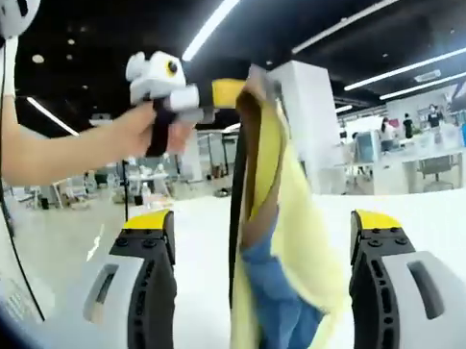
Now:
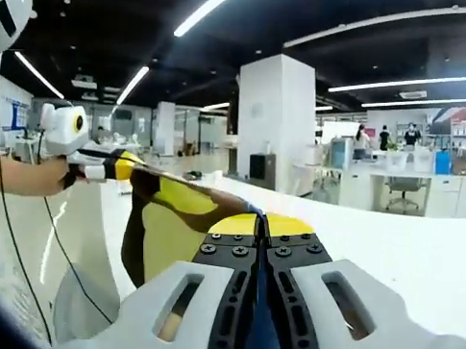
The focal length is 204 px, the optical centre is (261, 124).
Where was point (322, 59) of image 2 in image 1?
[332, 58]
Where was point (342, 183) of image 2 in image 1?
[375, 177]
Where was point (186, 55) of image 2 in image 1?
[200, 77]
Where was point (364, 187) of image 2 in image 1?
[398, 177]
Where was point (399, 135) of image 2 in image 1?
[422, 120]
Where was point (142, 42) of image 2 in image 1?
hidden
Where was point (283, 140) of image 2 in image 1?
[310, 146]
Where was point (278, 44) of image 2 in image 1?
[286, 51]
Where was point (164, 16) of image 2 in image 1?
[170, 42]
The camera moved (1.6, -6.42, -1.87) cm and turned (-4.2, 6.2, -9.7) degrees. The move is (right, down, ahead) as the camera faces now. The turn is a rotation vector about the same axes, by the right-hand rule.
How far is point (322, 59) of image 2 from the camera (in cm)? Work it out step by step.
Same point in image 1: (332, 58)
Lens distortion: too large to triangulate
Depth ≈ 375.6 cm
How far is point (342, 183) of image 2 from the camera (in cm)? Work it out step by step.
Same point in image 1: (375, 177)
Lens distortion: too large to triangulate
Depth ≈ 233.8 cm
